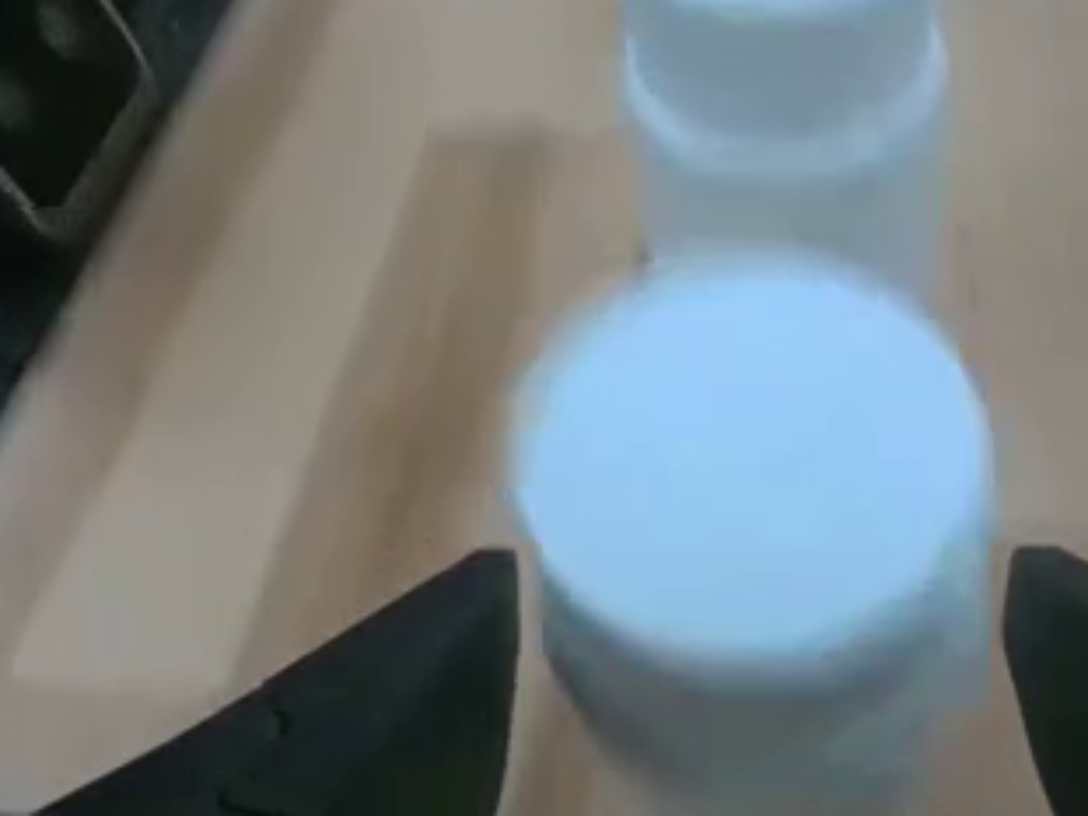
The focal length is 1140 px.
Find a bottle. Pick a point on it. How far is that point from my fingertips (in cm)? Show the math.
Where the fingertips would meet: pixel (766, 591), depth: about 10.9 cm
Bottle: pixel (750, 481), depth: about 9.0 cm
Forward = object depth - fingertip depth = 9.0 - 10.9 = -1.9 cm
Right of the fingertips: about -0.3 cm
Down from the fingertips: about -1.2 cm
Total distance = sqrt(forward^2 + right^2 + down^2) = sqrt((-1.9)^2 + (-0.3)^2 + (-1.2)^2) = 2.3 cm
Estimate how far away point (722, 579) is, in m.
0.09
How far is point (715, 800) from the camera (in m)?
0.10
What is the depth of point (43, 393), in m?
0.19
